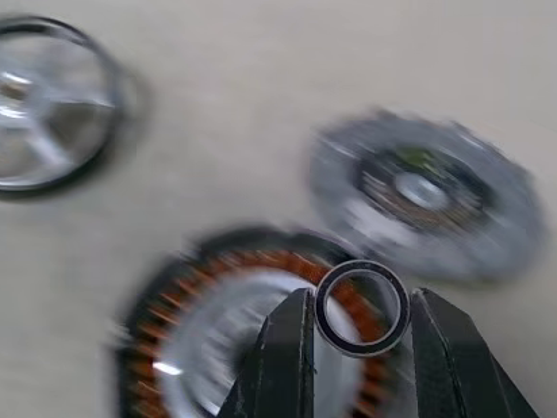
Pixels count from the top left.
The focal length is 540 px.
Of the point at (341, 169) and the point at (222, 364), nearest the camera position is the point at (222, 364).
The point at (2, 192) lies at roughly 0.218 m from the camera.
Comparing how far the point at (175, 384) and the point at (487, 413) are from the camera, the nearer is the point at (487, 413).
